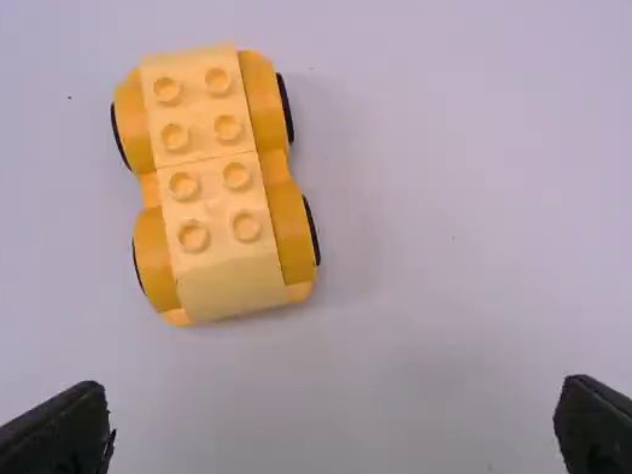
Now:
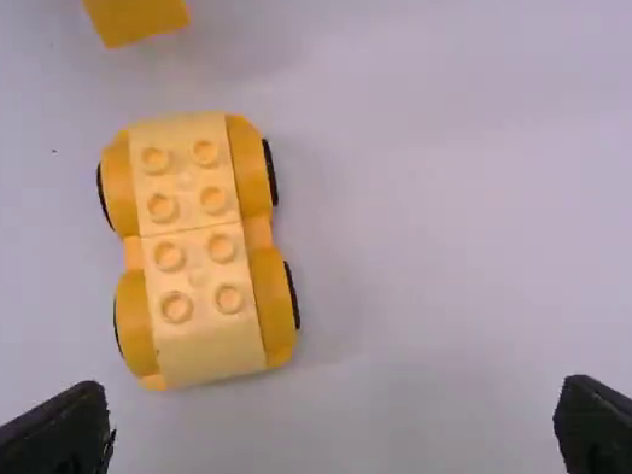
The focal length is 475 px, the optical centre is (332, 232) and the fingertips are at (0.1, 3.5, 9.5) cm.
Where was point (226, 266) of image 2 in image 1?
[242, 195]
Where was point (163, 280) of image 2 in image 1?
[179, 209]
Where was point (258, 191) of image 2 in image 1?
[273, 123]
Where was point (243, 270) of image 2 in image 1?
[259, 198]
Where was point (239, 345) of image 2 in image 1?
[258, 276]
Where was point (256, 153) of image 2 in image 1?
[270, 86]
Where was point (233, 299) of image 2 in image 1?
[250, 227]
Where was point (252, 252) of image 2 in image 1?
[269, 186]
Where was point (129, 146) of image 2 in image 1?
[141, 78]
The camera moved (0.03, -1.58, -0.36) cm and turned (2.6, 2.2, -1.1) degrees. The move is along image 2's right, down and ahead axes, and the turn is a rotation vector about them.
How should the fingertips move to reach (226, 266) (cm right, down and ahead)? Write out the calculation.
Match in image 1: (242, 195)
Lens distortion: small
Corrected for the turn = (242, 195) rotated by (-2.6, -2.2, 1.1) degrees = (224, 215)
Disparity in y = 215 − 266 = -51 px
Pixels from centre = 215 − 232 = -17 px
Depth = (focal length × move down − pixels from centre × move ahead) ÷ disparity = (475 × (-1.58) − (-17) × (-0.36)) ÷ (-51) = (-750.5 − 6.12) ÷ (-51) = -756.62 ÷ (-51) = 14.8 cm
Right of the camera = (x − centre x) × depth ÷ focal length = (226 − 332) × 14.8 ÷ 475 = -3.3 cm
Down from the camera = (y − centre y) × depth ÷ focal length = (266 − 232) × 14.8 ÷ 475 = 1.1 cm
From the fingertips = (right, down, depth) − fingertips = (-3.3, 1.1, 14.8) − (0.1, 3.5, 9.5) = (-3.4, -2.4, 5.3) cm
Would closing now pinch that exact spot? no
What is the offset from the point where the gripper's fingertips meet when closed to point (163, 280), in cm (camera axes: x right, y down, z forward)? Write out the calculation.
Match in image 1: (179, 209)
Lens distortion: small
Corrected for the turn = (179, 209) rotated by (-2.6, -2.2, 1.1) degrees = (159, 227)
Disparity in y = 227 − 280 = -53 px
Pixels from centre = 227 − 232 = -5 px
Depth = (focal length × move down − pixels from centre × move ahead) ÷ disparity = (475 × (-1.58) − (-5) × (-0.36)) ÷ (-53) = (-750.5 − 1.8) ÷ (-53) = -752.3 ÷ (-53) = 14.2 cm
Right of the camera = (x − centre x) × depth ÷ focal length = (163 − 332) × 14.2 ÷ 475 = -5.1 cm
Down from the camera = (y − centre y) × depth ÷ focal length = (280 − 232) × 14.2 ÷ 475 = 1.4 cm
From the fingertips = (right, down, depth) − fingertips = (-5.1, 1.4, 14.2) − (0.1, 3.5, 9.5) = (-5.2, -2.1, 4.7) cm
Would closing now pinch that exact spot? no
